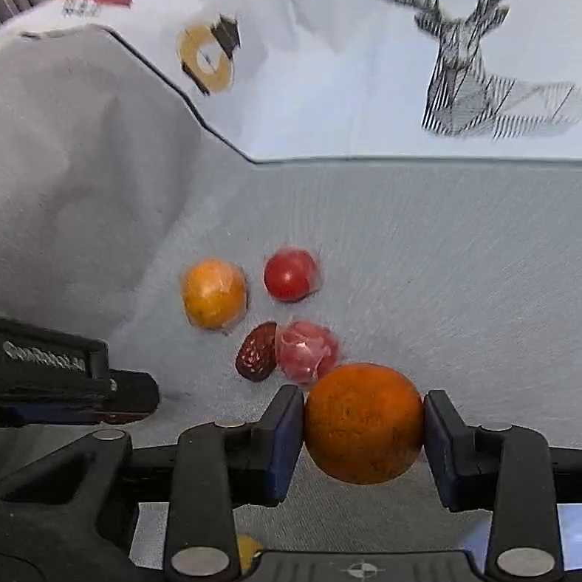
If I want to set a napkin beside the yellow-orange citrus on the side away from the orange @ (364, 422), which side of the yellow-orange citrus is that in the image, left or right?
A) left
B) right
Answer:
A)
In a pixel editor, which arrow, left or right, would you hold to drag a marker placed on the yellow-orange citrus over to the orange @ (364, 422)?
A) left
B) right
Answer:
B)
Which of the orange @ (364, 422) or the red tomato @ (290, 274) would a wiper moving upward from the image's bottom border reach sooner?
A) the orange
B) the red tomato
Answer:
A)
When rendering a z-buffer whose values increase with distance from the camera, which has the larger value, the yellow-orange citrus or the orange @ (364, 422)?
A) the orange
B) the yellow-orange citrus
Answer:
B)
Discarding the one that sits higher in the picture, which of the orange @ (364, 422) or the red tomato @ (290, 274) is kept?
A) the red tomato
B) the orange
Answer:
B)
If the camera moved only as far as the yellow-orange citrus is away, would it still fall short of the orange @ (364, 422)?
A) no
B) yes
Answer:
A)
